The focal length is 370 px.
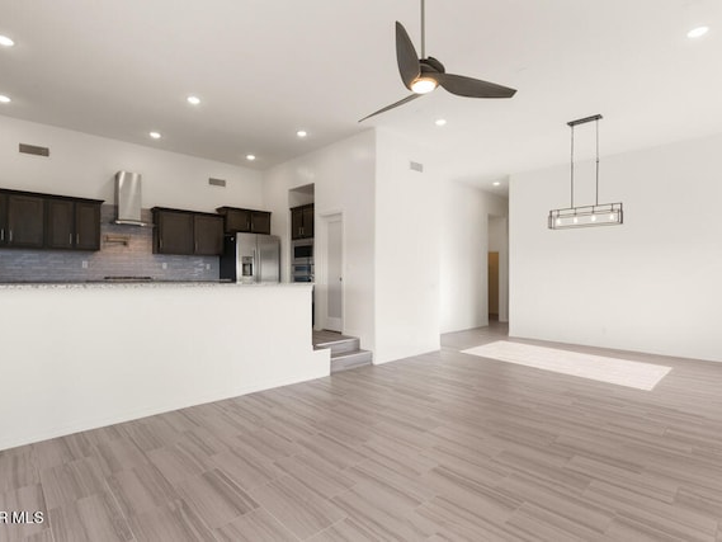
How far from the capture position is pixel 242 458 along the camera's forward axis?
280cm

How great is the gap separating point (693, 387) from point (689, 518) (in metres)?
3.33

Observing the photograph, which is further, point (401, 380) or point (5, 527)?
point (401, 380)

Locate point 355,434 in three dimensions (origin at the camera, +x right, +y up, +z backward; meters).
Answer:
(-0.05, -1.44, -3.22)

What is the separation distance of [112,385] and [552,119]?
6431 millimetres

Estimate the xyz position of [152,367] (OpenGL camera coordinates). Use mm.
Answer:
(-2138, -990, -3741)

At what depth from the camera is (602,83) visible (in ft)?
14.2

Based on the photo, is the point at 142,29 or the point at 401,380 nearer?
the point at 142,29

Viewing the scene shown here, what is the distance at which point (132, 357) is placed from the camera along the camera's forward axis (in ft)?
11.9

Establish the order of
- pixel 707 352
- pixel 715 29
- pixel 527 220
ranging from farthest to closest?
pixel 527 220
pixel 707 352
pixel 715 29

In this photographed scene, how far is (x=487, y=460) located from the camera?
2784 mm

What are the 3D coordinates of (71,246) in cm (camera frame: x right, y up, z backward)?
(-446, 37, -559)

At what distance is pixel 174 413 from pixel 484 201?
345 inches

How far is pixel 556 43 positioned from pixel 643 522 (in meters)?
3.90

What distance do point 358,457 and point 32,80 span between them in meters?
5.53

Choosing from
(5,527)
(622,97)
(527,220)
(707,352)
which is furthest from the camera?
(527,220)

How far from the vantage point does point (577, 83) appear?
4.31 m

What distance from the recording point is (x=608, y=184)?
6.98 metres

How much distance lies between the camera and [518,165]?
25.2 feet

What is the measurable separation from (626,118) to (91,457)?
24.1 ft

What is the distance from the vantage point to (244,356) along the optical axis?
4397 mm

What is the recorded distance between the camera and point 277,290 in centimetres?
474

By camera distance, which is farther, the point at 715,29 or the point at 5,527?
the point at 715,29
